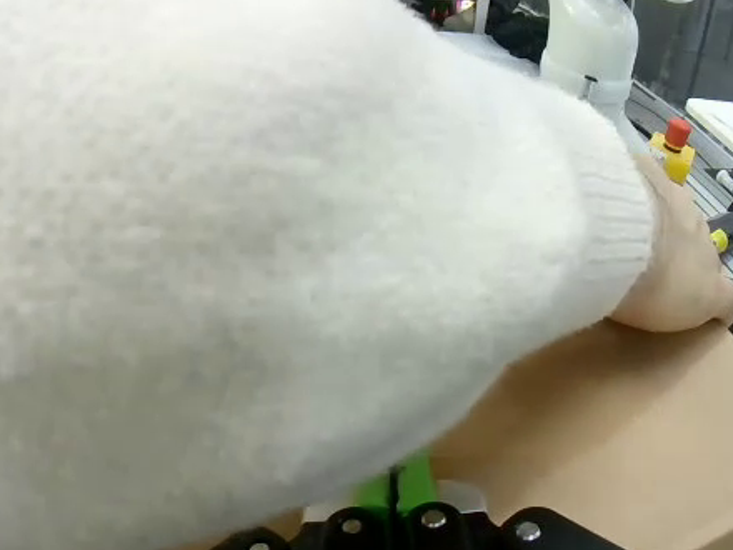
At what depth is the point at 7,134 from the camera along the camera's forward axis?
0.059 metres

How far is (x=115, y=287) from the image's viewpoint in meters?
0.064

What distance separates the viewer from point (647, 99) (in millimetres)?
3106

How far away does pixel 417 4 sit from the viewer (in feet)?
6.585

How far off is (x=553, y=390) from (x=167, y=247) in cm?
15.4

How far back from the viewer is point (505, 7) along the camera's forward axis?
214.8 cm

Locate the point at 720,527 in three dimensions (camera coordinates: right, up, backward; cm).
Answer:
(10.9, -7.6, -15.1)

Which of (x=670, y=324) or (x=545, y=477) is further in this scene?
(x=670, y=324)

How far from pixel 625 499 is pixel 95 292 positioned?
15.7 centimetres

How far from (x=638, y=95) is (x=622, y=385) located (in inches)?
136.29

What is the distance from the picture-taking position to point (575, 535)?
0.315ft

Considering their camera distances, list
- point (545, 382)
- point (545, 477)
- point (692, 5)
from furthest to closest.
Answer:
point (692, 5) → point (545, 382) → point (545, 477)

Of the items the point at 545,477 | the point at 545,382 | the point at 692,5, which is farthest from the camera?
the point at 692,5

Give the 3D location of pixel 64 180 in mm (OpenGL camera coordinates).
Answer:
(-33, 10, -60)

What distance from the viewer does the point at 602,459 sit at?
169 mm

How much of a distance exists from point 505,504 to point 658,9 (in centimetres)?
373.1

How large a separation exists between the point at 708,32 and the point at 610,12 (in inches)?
112.63

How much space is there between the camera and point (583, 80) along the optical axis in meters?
0.630

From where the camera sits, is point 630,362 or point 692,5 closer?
point 630,362

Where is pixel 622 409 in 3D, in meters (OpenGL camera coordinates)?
(0.085, -0.044, -0.185)

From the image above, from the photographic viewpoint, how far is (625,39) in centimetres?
61.0
